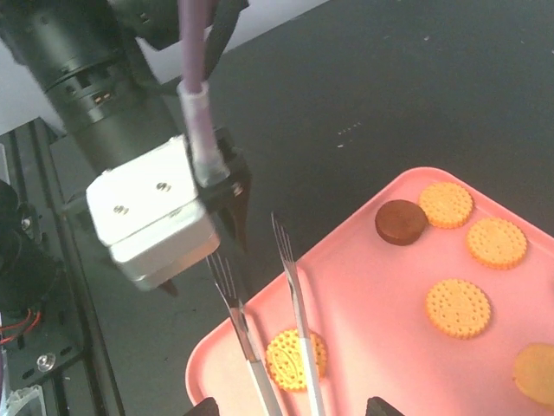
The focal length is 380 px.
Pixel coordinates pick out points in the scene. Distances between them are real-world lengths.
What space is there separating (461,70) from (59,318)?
0.529m

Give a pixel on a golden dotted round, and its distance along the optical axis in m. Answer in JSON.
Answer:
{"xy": [446, 204], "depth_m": 0.342}

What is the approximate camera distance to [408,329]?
0.295 metres

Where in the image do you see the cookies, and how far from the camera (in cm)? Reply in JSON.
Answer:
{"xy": [459, 308], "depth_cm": 28.8}

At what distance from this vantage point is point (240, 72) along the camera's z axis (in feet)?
1.810

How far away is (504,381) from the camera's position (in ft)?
0.856

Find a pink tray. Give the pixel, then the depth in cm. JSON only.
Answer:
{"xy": [373, 286], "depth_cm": 32.2}

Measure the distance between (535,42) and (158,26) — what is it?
49.4 cm

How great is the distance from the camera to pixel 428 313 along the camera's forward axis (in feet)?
0.953

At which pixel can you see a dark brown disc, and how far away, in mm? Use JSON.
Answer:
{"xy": [402, 222], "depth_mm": 335}

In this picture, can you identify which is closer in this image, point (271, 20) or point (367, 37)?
point (367, 37)

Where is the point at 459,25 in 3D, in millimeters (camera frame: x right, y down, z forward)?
(257, -257, 518)

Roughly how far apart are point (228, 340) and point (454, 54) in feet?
1.471

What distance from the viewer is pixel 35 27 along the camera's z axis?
17.7cm

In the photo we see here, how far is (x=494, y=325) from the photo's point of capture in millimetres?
284

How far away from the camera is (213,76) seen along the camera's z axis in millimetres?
560

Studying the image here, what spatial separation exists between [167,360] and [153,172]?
0.712ft

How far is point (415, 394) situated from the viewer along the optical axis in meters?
0.268

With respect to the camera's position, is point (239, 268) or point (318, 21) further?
point (318, 21)

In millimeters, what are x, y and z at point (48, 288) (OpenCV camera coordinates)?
(-220, 78, 365)
